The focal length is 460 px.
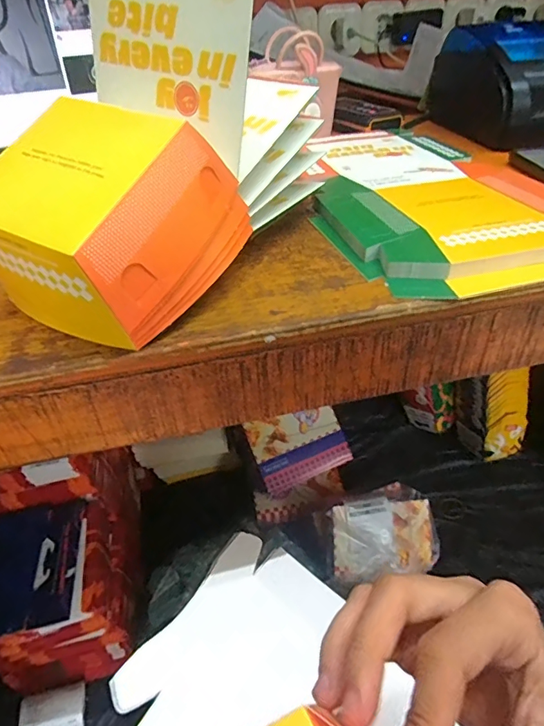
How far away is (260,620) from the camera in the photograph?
419 mm

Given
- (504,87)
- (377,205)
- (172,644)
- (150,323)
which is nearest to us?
(150,323)

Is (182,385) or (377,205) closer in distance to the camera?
(182,385)

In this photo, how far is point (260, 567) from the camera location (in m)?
0.436

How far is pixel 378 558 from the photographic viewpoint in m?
0.756

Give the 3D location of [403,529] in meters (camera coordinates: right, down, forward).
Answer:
(0.222, 0.279, 0.793)

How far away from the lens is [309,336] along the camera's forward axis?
248 millimetres

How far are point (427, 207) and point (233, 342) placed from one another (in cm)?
19.4

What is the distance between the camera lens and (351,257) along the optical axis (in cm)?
29.8

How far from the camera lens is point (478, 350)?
11.18 inches

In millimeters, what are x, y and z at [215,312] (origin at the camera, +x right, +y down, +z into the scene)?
(-32, -29, 259)

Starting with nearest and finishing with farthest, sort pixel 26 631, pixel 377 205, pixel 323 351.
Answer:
1. pixel 323 351
2. pixel 377 205
3. pixel 26 631

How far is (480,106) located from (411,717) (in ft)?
1.840

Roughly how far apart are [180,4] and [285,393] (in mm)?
216

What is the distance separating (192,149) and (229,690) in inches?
15.99

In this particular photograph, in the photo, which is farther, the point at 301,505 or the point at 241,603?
the point at 301,505

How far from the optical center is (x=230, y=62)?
226 mm

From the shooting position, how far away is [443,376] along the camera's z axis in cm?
29.1

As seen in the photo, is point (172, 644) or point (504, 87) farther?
point (504, 87)

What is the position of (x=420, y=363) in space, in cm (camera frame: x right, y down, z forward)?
(9.2, 0.0, 28.1)

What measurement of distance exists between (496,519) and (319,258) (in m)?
0.816

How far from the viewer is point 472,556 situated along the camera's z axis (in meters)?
0.851

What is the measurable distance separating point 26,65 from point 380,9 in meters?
0.694
